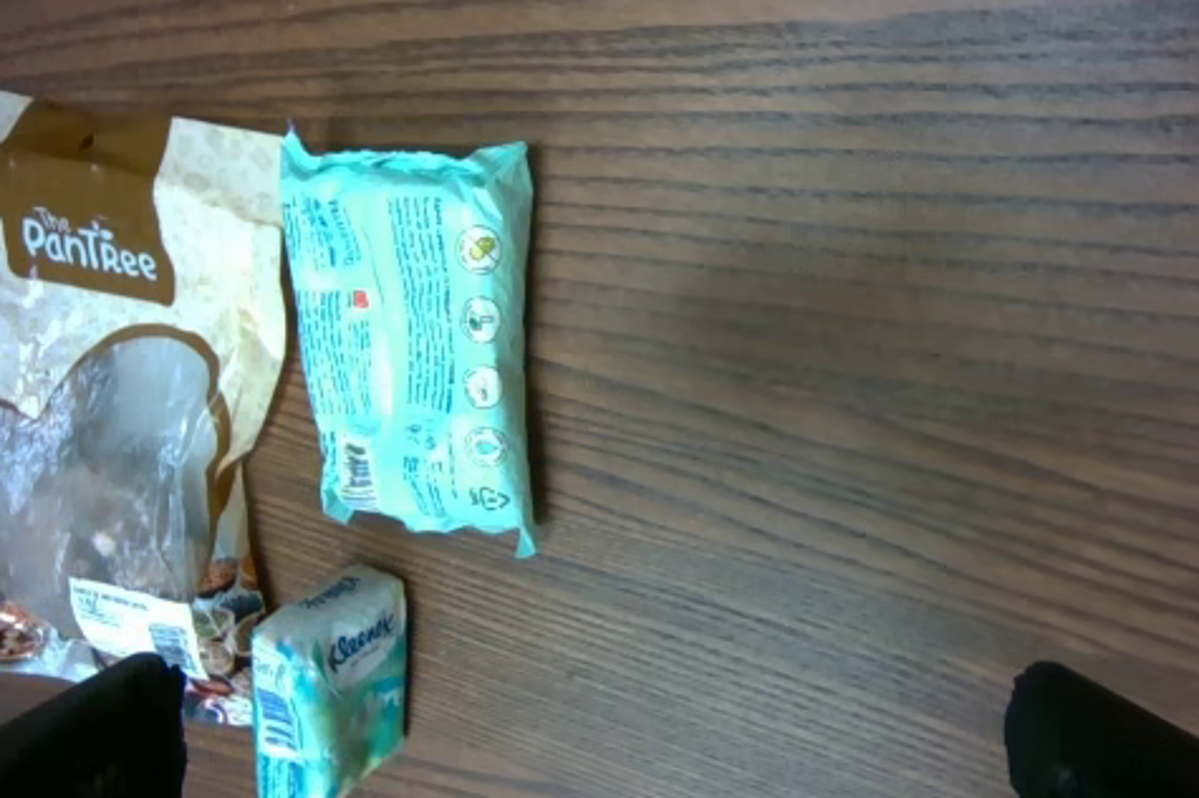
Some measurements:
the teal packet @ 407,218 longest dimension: 115mm.
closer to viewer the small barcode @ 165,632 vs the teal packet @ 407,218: The teal packet.
